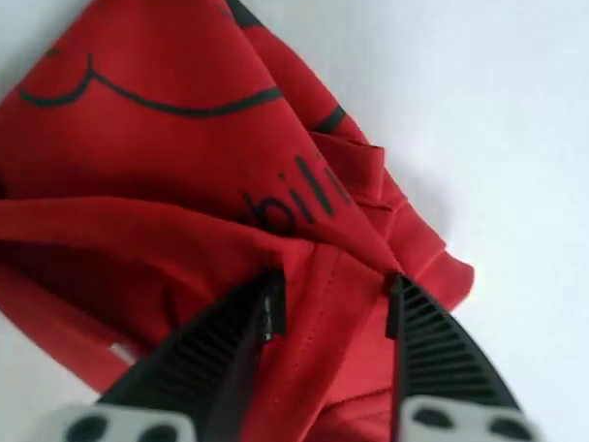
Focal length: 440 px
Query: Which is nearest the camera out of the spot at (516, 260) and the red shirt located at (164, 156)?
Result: The red shirt located at (164, 156) is nearer.
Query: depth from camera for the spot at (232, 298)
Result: 116 millimetres.
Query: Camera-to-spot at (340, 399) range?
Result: The depth is 151 millimetres.
